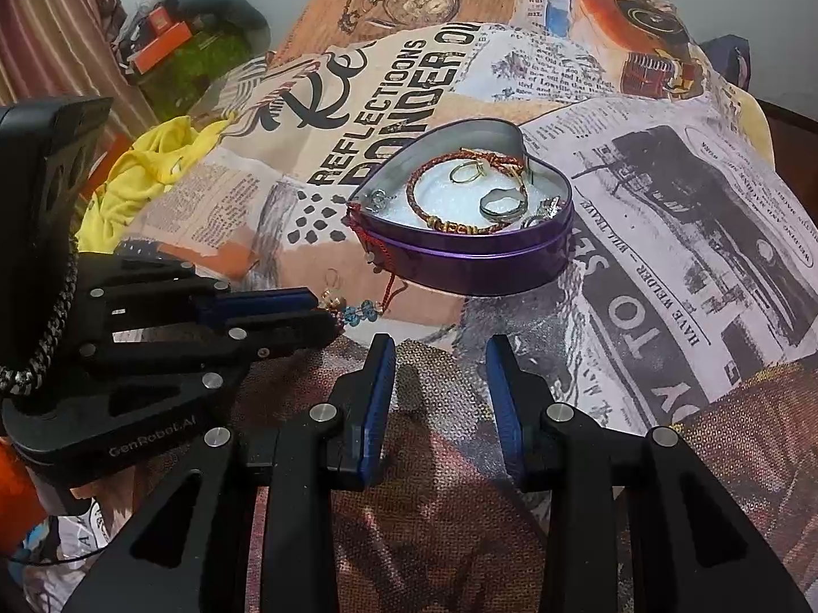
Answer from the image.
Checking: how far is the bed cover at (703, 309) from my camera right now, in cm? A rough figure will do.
12 centimetres.
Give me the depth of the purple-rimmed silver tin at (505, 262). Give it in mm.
136 millimetres.
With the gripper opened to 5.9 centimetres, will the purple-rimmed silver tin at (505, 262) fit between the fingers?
No.
